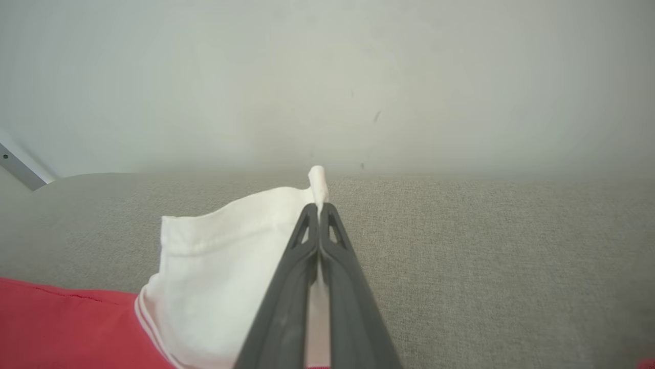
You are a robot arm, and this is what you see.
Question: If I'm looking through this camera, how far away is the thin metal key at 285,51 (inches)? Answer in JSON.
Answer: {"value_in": null}

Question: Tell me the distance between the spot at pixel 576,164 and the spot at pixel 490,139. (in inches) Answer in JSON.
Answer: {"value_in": 4.7}

